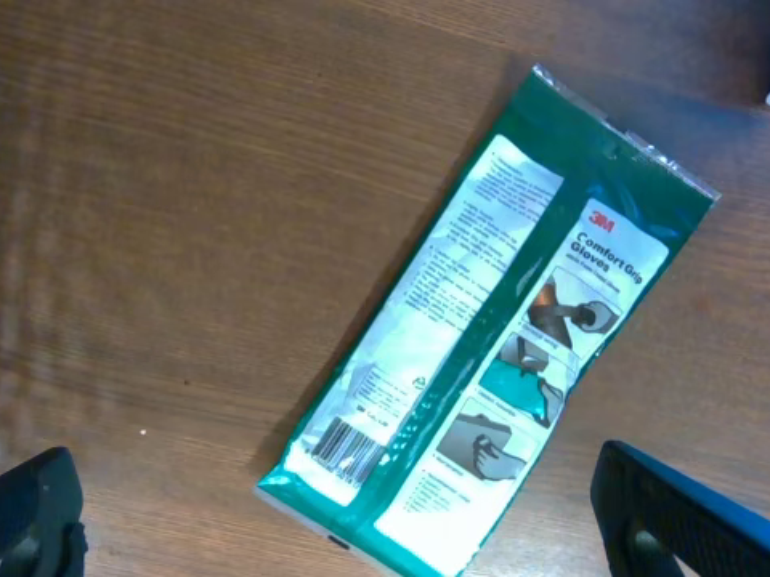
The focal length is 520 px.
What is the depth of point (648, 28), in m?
0.33
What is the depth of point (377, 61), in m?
0.32
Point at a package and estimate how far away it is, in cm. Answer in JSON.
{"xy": [571, 213], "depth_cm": 32.1}
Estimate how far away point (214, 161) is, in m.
0.32
